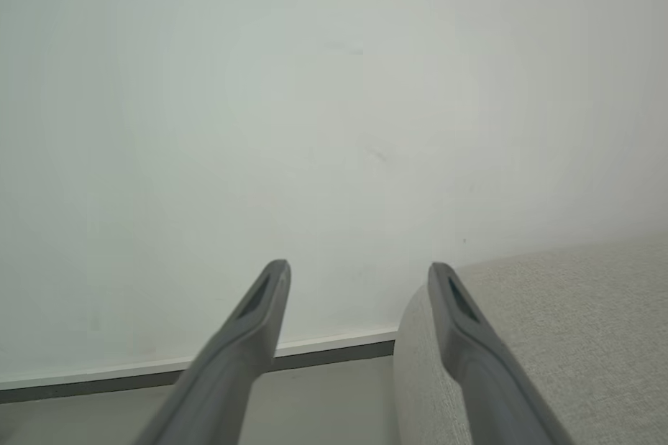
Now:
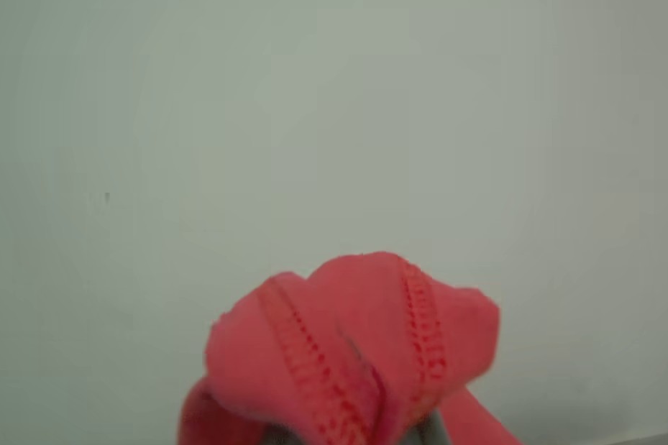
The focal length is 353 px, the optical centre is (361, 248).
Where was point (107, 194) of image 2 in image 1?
[309, 44]
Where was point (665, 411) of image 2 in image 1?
out of view
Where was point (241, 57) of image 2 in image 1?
out of view
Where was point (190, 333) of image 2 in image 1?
[385, 148]
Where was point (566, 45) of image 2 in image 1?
out of view
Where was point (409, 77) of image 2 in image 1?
out of view
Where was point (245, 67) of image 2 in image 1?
out of view
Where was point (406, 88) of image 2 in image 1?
out of view
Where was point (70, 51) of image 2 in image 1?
out of view
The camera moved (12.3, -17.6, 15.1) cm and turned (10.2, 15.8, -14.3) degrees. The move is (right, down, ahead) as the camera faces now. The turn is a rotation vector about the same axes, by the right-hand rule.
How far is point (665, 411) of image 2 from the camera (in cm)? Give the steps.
In image 1: out of view, so can't triangulate
Depth by eye ≈ 67.6 cm
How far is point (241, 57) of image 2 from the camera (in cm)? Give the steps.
In image 1: out of view, so can't triangulate
Depth by eye ≈ 36.6 cm
